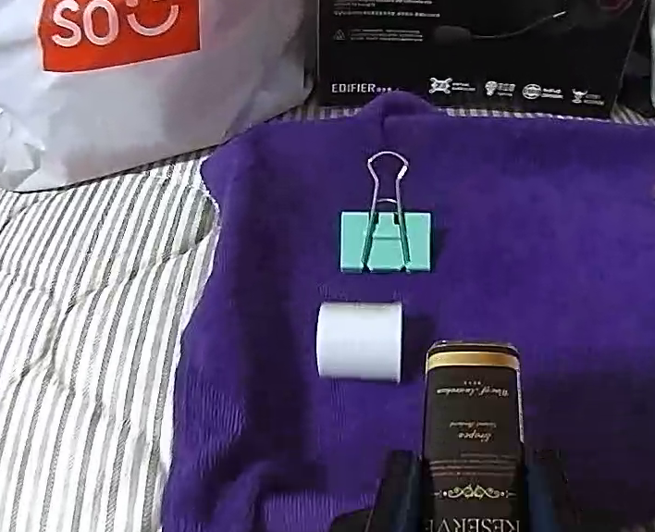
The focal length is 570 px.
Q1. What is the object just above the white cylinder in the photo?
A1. It is a mint green binder clip with its metal handle raised.

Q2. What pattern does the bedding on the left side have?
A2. Grey and white stripes

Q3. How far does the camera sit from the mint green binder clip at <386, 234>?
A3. around 25.6 cm

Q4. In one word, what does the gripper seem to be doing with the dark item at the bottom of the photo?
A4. Holding

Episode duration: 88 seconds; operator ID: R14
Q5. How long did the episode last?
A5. 88 seconds

